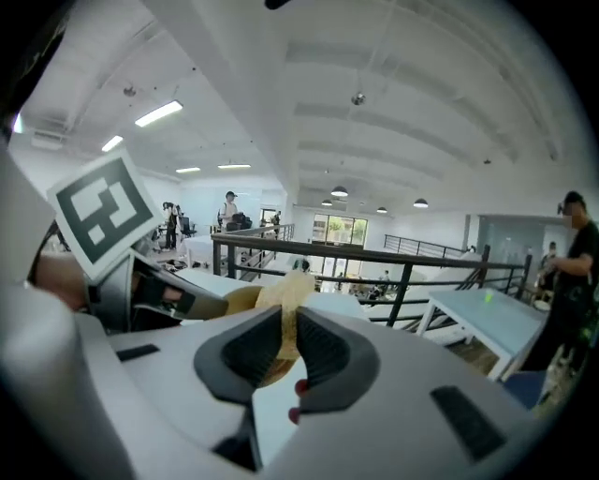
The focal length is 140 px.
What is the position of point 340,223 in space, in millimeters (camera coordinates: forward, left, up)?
(6329, -2240, 729)

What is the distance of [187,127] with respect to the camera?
8.305ft

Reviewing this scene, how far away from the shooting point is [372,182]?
5152 millimetres

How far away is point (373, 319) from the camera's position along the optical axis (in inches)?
39.35

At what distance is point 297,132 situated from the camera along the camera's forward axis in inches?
125.41

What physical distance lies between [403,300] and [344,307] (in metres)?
0.726

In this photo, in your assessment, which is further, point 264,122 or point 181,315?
point 264,122

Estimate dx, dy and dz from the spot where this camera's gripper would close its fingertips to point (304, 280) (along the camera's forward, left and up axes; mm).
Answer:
(3, -17, 20)

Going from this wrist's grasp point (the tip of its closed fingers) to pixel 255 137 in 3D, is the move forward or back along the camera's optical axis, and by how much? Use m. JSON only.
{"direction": "forward", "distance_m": 1.362}

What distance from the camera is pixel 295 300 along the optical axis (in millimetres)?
105

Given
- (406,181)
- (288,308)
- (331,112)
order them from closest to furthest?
(288,308), (331,112), (406,181)

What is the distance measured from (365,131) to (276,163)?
2.474 metres

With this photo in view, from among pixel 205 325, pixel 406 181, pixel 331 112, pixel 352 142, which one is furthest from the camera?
pixel 406 181

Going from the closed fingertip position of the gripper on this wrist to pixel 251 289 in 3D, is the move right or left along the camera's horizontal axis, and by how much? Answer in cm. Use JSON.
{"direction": "left", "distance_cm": 4.3}

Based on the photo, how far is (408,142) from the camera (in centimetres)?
258.1

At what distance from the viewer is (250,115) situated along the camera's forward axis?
1.076 metres

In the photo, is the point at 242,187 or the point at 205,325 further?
the point at 242,187

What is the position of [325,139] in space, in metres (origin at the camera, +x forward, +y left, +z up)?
(3.316, -0.907, 2.706)

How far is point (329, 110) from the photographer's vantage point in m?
2.311

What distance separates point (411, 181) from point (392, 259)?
5.794 metres

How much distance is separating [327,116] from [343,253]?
3262mm

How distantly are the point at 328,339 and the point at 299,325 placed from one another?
0.035m

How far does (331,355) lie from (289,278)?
0.206 ft

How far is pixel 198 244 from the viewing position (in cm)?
181.2

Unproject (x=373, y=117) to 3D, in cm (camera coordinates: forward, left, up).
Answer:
(222.2, -175.8, 260.2)

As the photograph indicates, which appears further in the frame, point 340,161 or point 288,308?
point 340,161

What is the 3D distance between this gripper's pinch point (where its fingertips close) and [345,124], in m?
3.918
